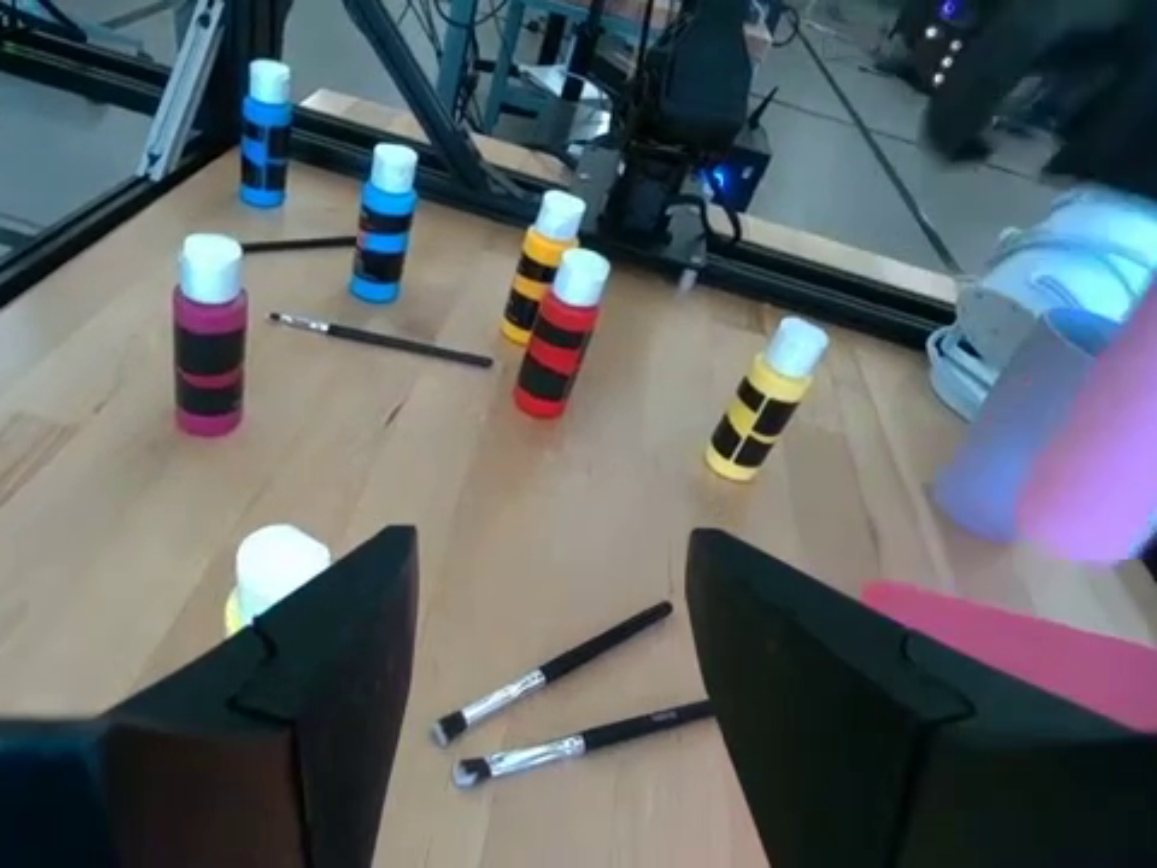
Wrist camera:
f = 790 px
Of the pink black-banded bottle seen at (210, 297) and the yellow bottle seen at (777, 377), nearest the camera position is the pink black-banded bottle.
